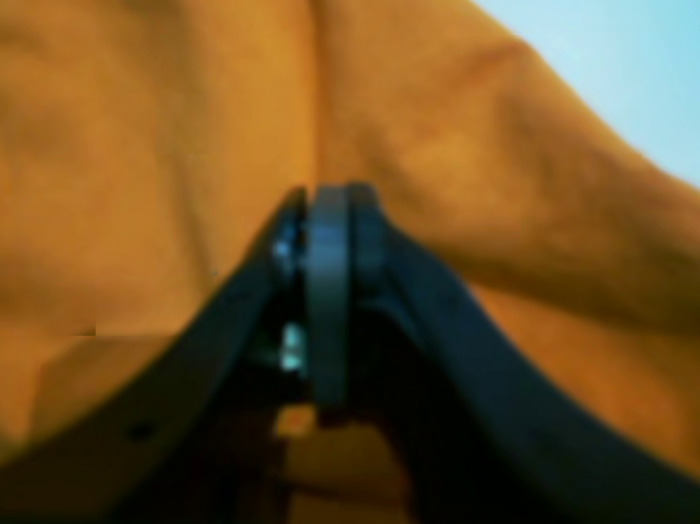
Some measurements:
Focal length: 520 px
What's the range from the camera to the spot at [16, 148]? Tell me briefly.
142mm or so.
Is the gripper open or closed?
The gripper looks closed, or nearly so.
How far into the scene is point [333, 200], counting from the camera? Tell me briefly.
101mm.
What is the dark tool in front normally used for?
Gripping and picking things up
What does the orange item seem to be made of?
Soft fabric
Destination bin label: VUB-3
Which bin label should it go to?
It should go to the bin labelled VUB-3.
